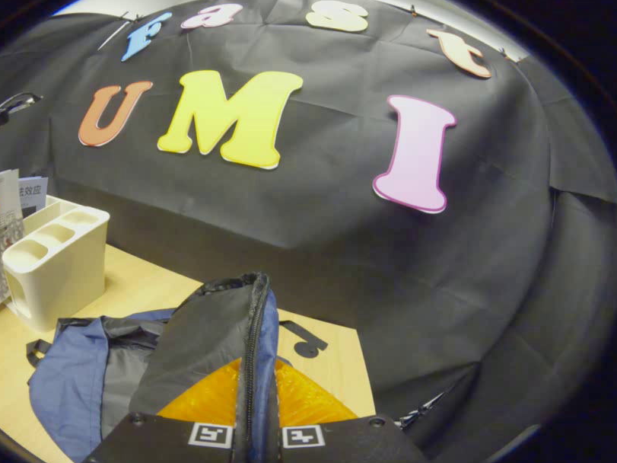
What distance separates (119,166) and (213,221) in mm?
393

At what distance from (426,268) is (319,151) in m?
0.365

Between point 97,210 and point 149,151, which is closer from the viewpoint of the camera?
point 97,210

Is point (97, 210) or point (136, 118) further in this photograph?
point (136, 118)

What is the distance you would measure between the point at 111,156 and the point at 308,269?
704 mm

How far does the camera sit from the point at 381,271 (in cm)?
54.0

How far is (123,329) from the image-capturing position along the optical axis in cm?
27.4

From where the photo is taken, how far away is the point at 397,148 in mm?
480

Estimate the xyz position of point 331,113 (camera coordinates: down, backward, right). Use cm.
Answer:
(-30.1, -50.9, 6.5)

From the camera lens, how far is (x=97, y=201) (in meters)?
0.587

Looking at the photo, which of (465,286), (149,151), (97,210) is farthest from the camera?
(149,151)

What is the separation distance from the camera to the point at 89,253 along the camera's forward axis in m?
0.321

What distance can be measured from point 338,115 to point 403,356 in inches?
26.42

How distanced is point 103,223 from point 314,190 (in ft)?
1.407

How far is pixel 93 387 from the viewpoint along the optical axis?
157 mm

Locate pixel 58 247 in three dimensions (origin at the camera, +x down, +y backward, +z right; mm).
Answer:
(6, -239, -376)

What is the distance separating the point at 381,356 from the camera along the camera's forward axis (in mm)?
562

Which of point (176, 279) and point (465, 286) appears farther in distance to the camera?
point (176, 279)

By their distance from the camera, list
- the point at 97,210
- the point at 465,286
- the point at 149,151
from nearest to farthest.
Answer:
1. the point at 97,210
2. the point at 465,286
3. the point at 149,151

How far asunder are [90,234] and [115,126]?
50.8 centimetres

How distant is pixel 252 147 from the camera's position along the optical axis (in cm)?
53.7

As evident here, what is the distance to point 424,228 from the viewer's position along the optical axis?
501mm

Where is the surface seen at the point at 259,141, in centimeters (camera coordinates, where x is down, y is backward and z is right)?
(-23.7, -53.4, -10.1)
